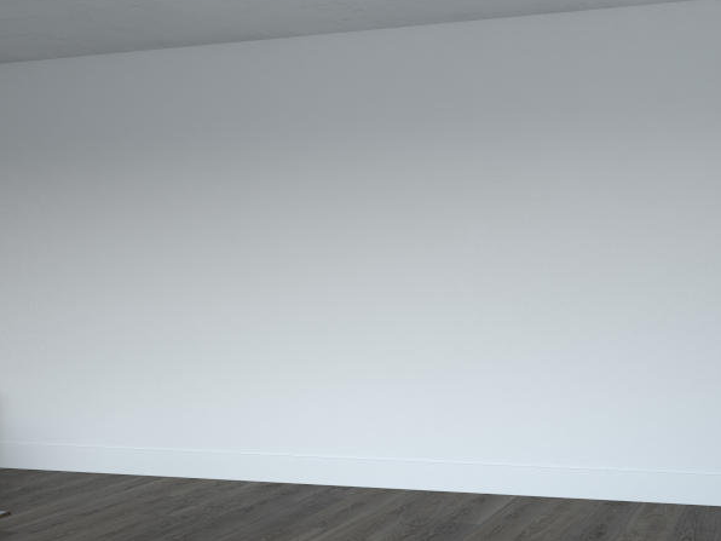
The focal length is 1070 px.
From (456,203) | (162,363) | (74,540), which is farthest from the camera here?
(162,363)

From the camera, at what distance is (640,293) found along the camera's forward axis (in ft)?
22.4

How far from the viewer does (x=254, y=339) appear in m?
7.97

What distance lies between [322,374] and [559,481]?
6.05 feet

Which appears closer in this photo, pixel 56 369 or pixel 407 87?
pixel 407 87

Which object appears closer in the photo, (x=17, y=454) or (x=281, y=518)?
(x=281, y=518)

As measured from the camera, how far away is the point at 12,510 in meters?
7.24

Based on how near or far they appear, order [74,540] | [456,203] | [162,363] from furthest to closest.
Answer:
1. [162,363]
2. [456,203]
3. [74,540]

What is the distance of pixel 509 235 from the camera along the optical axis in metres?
7.19

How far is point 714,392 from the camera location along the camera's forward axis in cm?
665

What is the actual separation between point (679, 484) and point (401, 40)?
3.54 meters

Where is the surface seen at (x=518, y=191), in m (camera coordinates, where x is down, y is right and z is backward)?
(-0.53, 1.07, -7.17)

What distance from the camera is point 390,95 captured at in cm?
754

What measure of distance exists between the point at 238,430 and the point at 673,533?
11.0ft

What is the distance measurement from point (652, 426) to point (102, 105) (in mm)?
4813

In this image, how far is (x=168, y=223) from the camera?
827 centimetres

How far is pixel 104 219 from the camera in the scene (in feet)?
27.9

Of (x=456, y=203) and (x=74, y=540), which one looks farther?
(x=456, y=203)

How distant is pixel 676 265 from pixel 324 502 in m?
2.75

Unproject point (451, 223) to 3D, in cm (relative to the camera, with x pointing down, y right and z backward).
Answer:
(-32, 63, -736)

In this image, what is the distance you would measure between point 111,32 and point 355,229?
2222 millimetres

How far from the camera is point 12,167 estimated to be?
29.0ft

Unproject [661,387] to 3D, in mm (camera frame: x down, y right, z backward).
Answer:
(756, 1928, -6789)
